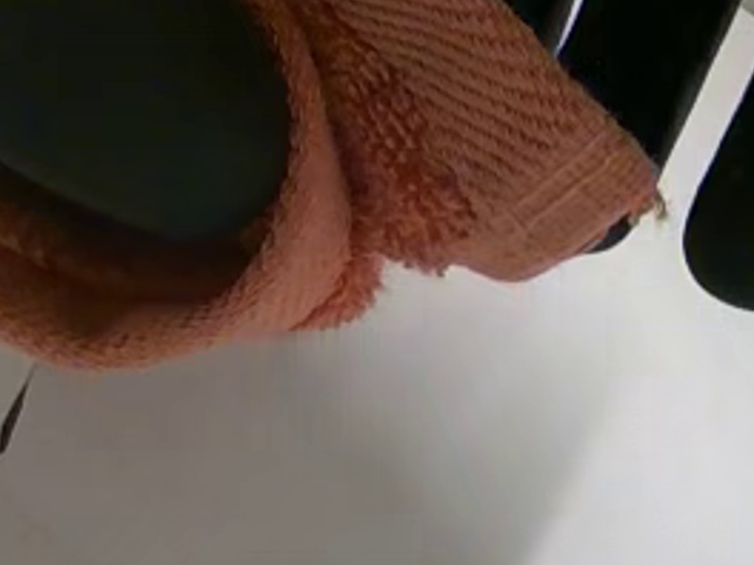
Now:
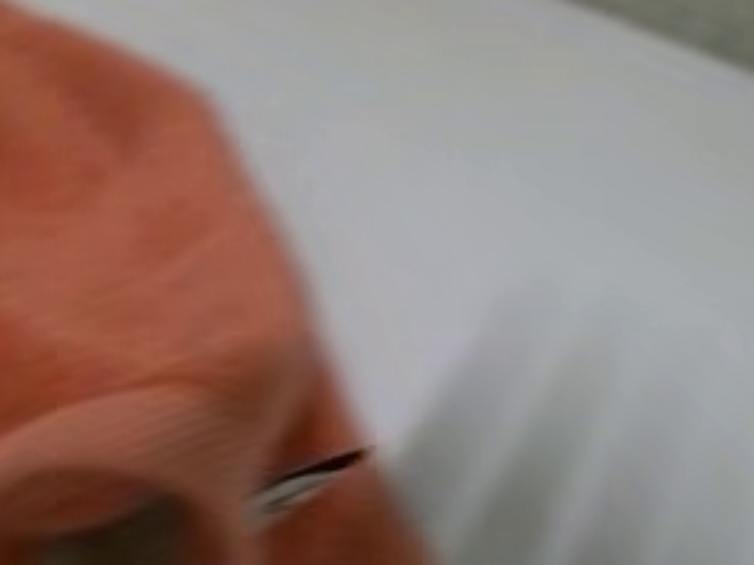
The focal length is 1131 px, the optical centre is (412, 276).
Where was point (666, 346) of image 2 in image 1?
out of view
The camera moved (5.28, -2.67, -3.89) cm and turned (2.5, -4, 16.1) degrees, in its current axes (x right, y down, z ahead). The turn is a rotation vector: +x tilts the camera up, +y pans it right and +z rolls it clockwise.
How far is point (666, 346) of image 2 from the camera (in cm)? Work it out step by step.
Match in image 1: out of view, so can't triangulate
Depth ≈ 37.0 cm
